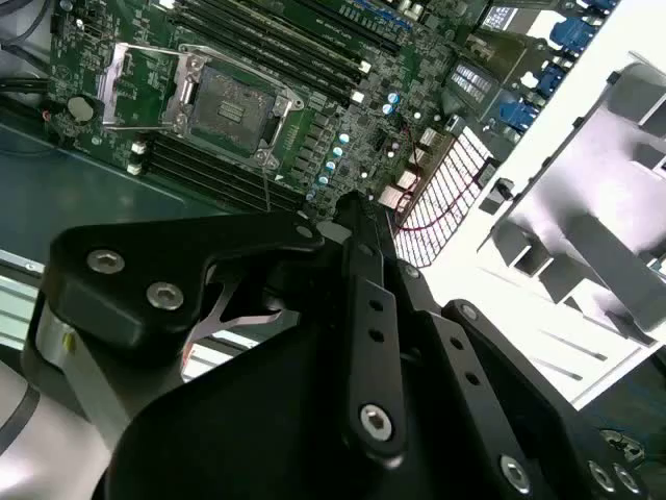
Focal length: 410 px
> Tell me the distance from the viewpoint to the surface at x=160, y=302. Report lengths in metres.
0.074 metres
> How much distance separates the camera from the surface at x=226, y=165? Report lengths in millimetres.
358 millimetres
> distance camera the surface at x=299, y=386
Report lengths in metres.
0.075 metres
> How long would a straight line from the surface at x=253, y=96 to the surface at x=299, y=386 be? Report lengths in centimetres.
29.6 centimetres
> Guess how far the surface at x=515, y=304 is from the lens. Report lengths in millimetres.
454 millimetres
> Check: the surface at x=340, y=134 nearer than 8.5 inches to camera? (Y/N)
N
